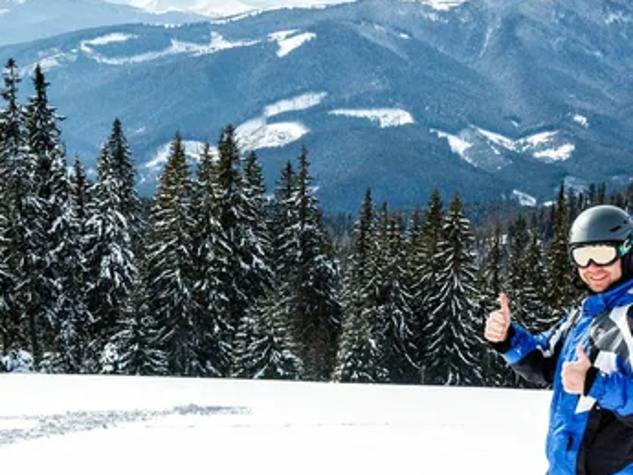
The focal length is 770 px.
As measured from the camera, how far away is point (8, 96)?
35.8 m

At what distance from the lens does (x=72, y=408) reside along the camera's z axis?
13.3 m

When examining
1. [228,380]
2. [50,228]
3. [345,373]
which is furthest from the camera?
[345,373]

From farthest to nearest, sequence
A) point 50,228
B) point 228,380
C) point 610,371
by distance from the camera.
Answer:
point 50,228 > point 228,380 > point 610,371

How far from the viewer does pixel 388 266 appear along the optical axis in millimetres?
43466

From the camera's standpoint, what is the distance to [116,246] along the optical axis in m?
39.2

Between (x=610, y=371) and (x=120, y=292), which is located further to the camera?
(x=120, y=292)

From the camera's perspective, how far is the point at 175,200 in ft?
126

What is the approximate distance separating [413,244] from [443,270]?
572cm

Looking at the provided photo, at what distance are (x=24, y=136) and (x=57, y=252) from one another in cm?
537

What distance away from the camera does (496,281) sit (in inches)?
2039

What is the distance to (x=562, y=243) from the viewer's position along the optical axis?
45.6 metres

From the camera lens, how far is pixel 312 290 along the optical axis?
47122 mm

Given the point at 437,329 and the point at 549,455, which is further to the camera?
the point at 437,329

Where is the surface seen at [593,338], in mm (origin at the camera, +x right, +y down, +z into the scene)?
(1525, 556, 4098)

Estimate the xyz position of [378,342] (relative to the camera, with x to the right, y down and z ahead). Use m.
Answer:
(3.52, 5.90, 42.95)

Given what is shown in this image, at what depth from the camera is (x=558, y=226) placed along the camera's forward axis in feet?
175

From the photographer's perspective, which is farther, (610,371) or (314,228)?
(314,228)

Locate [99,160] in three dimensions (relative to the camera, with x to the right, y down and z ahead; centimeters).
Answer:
(-1102, -392, 4054)

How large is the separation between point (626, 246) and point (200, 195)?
3763cm

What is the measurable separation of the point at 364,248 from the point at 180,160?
1485cm

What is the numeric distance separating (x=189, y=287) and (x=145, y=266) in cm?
307

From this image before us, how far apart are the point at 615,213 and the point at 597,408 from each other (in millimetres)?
1111
